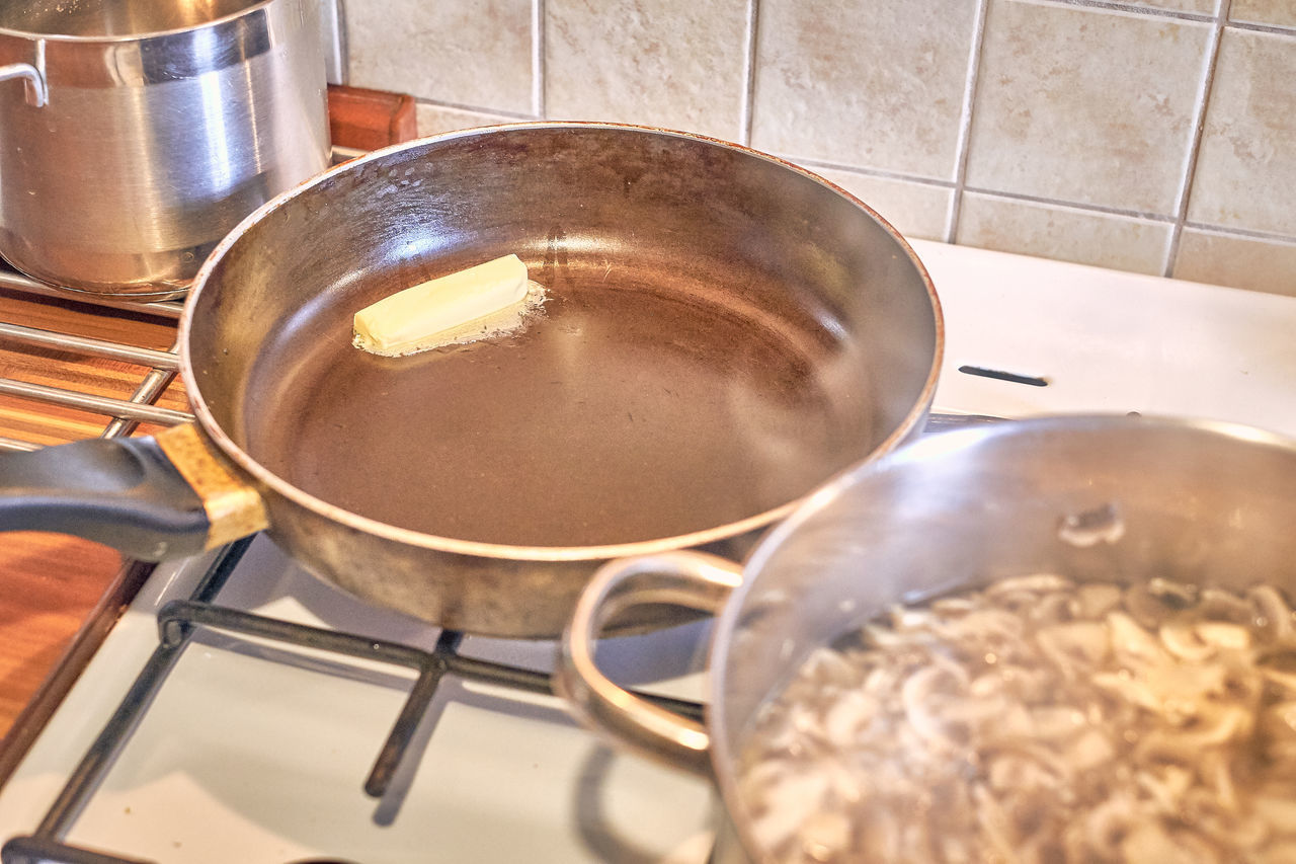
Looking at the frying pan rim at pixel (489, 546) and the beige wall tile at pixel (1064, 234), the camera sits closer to the frying pan rim.
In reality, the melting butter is 2.8 cm wide.
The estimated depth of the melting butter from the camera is 78.1 cm.
